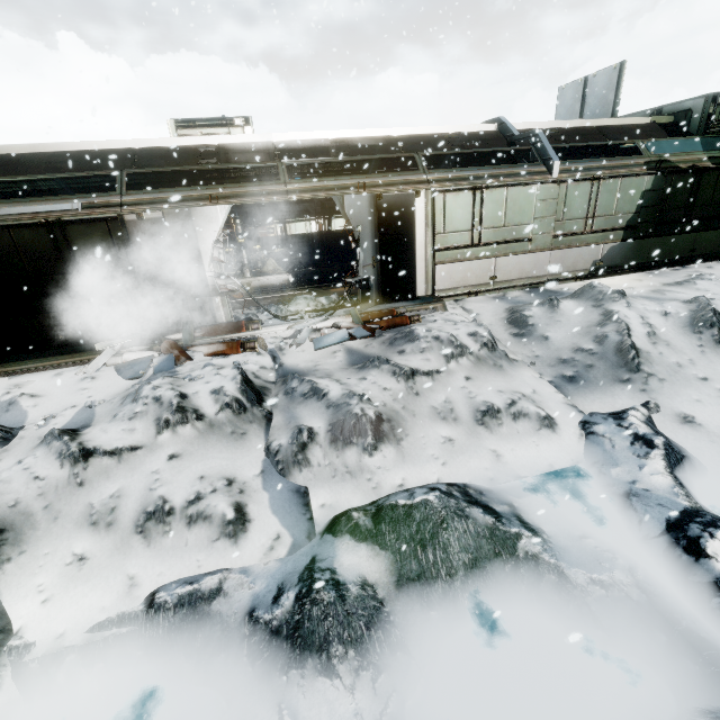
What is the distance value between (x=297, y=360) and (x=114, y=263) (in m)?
4.57

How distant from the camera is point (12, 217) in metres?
7.41

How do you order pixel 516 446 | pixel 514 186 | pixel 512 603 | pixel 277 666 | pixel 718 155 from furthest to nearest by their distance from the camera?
1. pixel 718 155
2. pixel 514 186
3. pixel 516 446
4. pixel 512 603
5. pixel 277 666

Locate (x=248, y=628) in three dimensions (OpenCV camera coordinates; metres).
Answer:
(-1.09, 2.62, 3.51)

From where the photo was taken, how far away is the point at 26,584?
3898mm

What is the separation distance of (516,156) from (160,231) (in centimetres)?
1033

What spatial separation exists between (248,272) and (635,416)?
13.8 meters

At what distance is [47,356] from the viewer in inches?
309

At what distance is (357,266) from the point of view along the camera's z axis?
8602 mm

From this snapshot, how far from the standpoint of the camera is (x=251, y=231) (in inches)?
573

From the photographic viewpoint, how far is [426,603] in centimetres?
367

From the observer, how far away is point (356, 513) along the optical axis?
4.41 m

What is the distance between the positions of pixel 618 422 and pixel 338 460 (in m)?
4.43

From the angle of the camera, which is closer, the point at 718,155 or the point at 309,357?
the point at 309,357

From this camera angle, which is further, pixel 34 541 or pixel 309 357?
pixel 309 357

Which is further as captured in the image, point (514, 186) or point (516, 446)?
point (514, 186)

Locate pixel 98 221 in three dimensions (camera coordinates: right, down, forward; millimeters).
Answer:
(-5449, -2895, 7500)

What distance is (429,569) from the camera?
381 centimetres

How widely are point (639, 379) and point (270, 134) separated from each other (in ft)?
35.8

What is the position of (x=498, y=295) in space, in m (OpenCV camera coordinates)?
(4.00, -1.86, 10.35)

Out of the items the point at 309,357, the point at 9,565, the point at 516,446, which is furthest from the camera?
the point at 309,357

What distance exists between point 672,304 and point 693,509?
19.8 ft

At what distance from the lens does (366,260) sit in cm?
885
